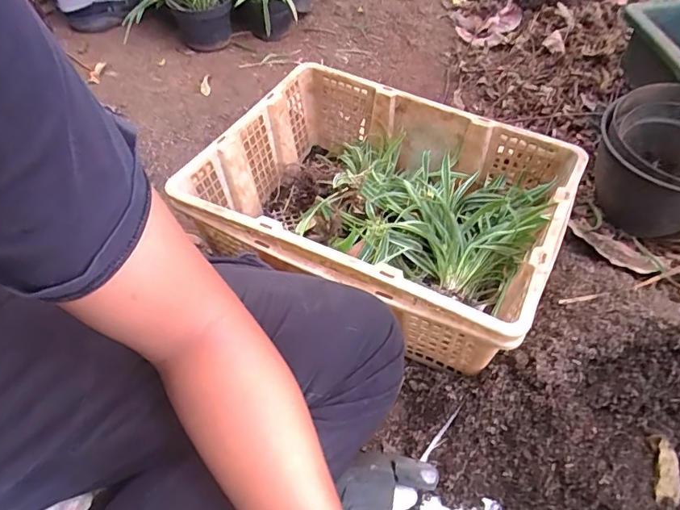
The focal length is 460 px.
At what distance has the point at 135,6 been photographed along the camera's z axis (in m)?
1.080

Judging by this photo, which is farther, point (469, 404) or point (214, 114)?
point (214, 114)

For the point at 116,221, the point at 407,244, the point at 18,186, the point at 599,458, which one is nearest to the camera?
the point at 18,186

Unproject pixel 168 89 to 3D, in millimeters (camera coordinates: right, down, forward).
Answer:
(-370, -358, 1029)

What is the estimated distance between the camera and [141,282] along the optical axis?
0.986 ft

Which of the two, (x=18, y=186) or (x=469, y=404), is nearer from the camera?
(x=18, y=186)

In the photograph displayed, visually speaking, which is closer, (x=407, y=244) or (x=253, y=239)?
(x=253, y=239)

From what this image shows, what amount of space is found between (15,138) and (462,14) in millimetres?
1179

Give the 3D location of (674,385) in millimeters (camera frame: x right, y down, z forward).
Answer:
(384, 149, 512)

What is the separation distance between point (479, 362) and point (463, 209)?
0.835ft

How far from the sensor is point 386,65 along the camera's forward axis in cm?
108.3

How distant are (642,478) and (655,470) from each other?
1.6cm

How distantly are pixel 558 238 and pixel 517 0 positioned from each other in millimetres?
854

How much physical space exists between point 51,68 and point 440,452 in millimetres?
540

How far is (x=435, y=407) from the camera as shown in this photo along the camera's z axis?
589mm

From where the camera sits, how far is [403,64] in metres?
1.068

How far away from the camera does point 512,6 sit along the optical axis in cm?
113.6

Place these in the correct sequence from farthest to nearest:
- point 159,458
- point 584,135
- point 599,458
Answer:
point 584,135
point 599,458
point 159,458

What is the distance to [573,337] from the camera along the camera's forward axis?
57.5 cm

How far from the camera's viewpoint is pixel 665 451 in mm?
485

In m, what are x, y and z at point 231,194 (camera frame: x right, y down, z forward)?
(-0.162, -0.092, 0.710)

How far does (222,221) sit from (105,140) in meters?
0.316

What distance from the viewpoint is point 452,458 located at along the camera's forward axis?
1.838 feet
